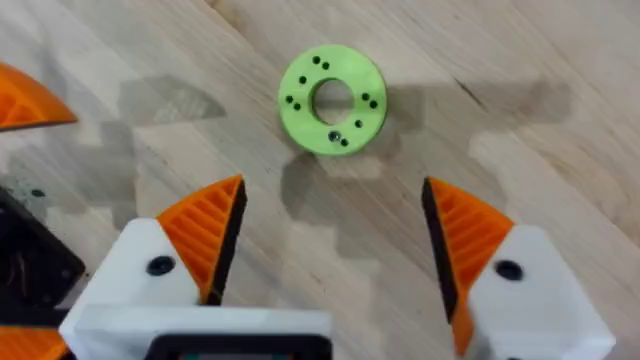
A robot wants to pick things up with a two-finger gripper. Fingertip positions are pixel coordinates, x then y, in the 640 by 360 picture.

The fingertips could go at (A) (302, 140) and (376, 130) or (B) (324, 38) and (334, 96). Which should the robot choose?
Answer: B

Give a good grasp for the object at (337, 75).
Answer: [[334, 99], [359, 39]]

